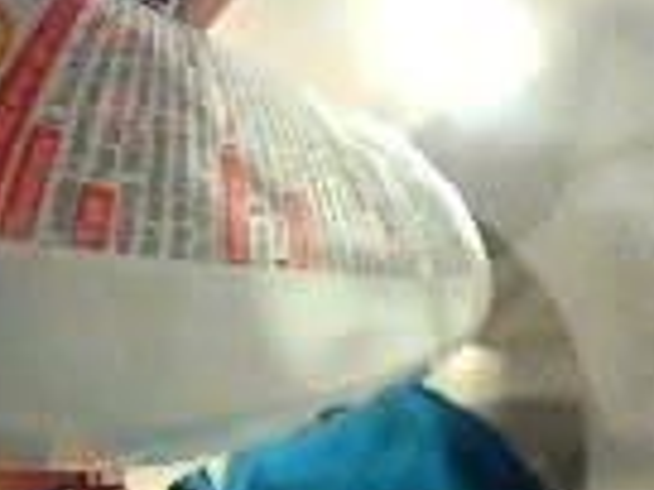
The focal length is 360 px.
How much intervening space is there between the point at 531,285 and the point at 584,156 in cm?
5.4

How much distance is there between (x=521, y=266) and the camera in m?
0.132

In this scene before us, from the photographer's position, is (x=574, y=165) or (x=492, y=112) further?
(x=492, y=112)

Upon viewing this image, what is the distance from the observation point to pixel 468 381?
5.69 inches

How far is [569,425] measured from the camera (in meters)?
0.113

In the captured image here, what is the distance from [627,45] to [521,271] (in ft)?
0.334

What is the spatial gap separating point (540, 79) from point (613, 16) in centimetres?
4.3

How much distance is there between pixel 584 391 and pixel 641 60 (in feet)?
0.421

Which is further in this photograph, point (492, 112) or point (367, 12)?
point (367, 12)

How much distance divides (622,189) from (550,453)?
104mm

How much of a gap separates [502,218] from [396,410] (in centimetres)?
9.9

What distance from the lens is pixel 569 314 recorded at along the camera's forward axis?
11.8 cm

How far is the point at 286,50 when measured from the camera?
0.258 m

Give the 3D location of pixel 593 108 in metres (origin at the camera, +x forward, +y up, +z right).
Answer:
(0.112, 0.051, 0.103)

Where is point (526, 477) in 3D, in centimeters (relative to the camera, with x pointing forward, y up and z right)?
(11.8, -9.4, 7.6)

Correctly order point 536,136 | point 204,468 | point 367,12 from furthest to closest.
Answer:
point 204,468 → point 367,12 → point 536,136

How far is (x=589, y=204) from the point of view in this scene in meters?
0.114

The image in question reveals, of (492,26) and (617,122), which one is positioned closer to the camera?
(617,122)

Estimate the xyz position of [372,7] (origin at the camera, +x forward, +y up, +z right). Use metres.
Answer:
(0.197, 0.148, 0.027)

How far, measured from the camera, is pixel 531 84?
0.426 feet

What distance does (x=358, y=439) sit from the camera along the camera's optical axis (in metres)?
0.168

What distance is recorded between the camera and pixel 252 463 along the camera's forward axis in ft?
0.694

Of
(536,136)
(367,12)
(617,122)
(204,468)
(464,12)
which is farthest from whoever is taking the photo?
(204,468)
